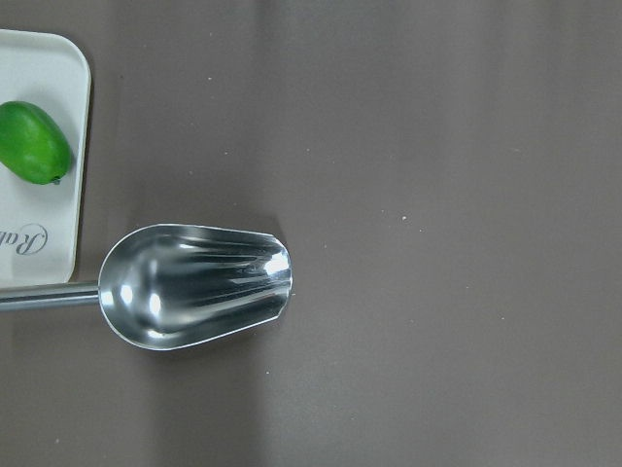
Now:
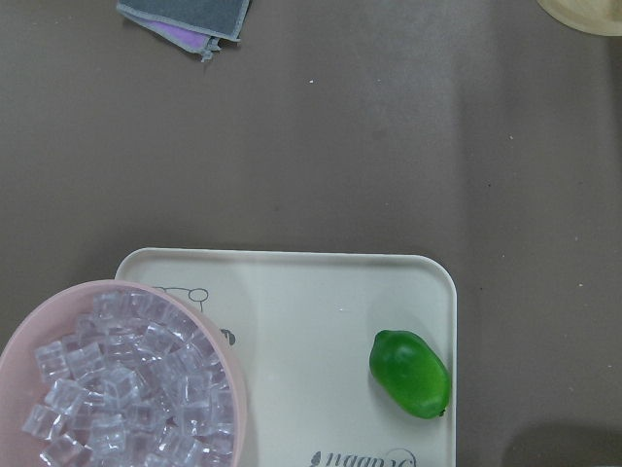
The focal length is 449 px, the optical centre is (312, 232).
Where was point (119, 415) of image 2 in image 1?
out of view
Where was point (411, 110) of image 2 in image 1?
out of view
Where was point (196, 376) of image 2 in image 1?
out of view
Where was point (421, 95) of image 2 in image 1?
out of view
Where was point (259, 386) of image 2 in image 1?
out of view
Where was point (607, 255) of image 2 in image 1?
[235, 51]
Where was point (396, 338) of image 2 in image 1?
[10, 104]
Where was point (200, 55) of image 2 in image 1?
out of view
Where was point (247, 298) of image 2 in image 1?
out of view
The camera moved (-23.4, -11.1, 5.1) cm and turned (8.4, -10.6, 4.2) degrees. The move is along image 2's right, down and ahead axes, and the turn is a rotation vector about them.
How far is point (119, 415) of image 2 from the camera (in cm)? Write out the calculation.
Match in image 1: out of view, so can't triangulate
Depth by eye ≈ 36.2 cm
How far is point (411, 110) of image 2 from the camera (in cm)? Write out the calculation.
Match in image 1: out of view, so can't triangulate
Depth by eye ≈ 39.5 cm
